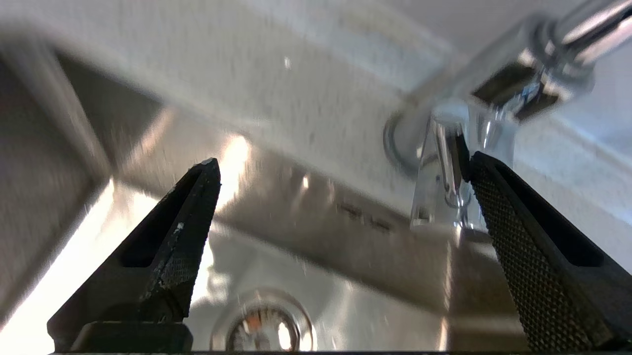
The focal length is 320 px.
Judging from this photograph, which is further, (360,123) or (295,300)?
(295,300)

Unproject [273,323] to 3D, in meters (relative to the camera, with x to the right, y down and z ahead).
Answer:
(-0.049, 0.165, 0.375)

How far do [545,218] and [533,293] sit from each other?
0.067 feet

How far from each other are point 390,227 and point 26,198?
291mm

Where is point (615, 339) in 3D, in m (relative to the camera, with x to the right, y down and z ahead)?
(0.058, 0.031, 0.062)

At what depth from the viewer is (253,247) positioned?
38.7 cm

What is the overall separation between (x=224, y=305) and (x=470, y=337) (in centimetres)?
30.8

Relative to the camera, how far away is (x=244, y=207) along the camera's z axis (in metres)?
0.315

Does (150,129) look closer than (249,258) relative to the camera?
Yes

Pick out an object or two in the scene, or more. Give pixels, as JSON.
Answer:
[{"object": "thin side lever", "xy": [447, 168]}]

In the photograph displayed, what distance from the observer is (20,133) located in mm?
220

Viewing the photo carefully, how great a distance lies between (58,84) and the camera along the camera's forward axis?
0.704ft

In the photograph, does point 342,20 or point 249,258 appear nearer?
point 342,20

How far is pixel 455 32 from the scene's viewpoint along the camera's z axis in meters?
0.216

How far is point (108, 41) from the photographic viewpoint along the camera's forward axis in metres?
0.183

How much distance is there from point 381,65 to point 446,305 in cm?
30.8

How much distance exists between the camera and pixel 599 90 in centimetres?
23.2

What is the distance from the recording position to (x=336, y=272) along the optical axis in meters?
0.405
